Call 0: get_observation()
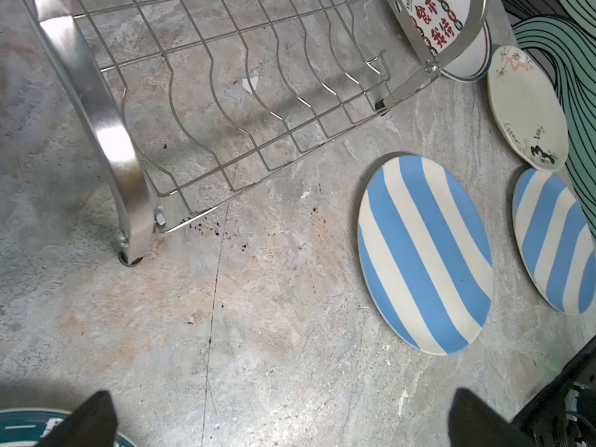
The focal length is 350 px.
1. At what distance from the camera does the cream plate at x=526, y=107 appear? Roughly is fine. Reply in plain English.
The range from the camera to the cream plate at x=526, y=107 is 57 cm.
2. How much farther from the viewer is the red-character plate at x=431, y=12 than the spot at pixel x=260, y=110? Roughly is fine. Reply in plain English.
The red-character plate at x=431, y=12 is more remote from the camera than the spot at pixel x=260, y=110 by 17 cm.
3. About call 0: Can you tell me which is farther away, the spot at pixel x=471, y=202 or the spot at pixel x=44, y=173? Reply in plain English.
In terms of distance to the camera, between the spot at pixel x=471, y=202 and the spot at pixel x=44, y=173 the larger belongs to the spot at pixel x=471, y=202.
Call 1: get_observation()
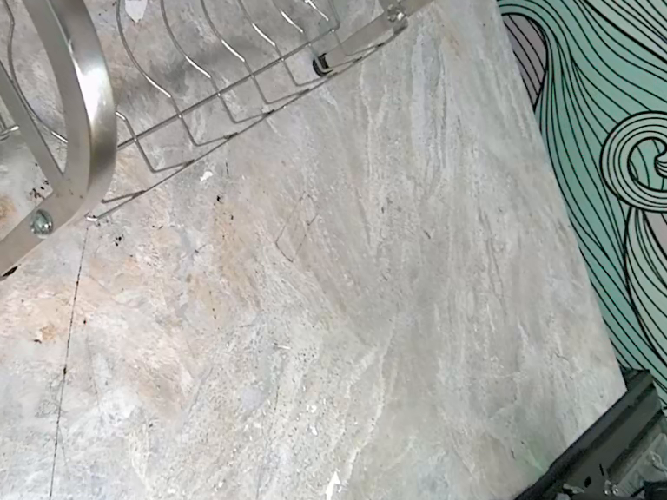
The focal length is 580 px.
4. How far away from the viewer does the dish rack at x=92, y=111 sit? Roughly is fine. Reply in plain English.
In camera coordinates, the dish rack at x=92, y=111 has a depth of 16 cm.
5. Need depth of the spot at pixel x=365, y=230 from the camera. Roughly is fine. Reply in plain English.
The camera sees the spot at pixel x=365, y=230 at a depth of 48 cm.
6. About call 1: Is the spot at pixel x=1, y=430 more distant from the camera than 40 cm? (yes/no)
No.
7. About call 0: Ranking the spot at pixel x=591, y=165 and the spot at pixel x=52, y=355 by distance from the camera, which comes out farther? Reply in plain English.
Measured from the camera, the farther of the spot at pixel x=591, y=165 and the spot at pixel x=52, y=355 is the spot at pixel x=591, y=165.
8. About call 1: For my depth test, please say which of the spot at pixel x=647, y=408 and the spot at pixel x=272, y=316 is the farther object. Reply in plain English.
Between the spot at pixel x=272, y=316 and the spot at pixel x=647, y=408, the one that lies farther from the camera is the spot at pixel x=647, y=408.
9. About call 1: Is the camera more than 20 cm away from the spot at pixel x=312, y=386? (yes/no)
Yes.
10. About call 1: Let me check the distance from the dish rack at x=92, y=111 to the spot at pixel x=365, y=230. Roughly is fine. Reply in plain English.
The distance separating the dish rack at x=92, y=111 and the spot at pixel x=365, y=230 is roughly 34 cm.
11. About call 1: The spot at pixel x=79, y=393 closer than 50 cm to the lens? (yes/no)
Yes.
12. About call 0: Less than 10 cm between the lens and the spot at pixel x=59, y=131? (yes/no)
No.
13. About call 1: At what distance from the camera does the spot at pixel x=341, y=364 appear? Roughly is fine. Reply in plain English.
The depth at the spot at pixel x=341, y=364 is 43 cm.
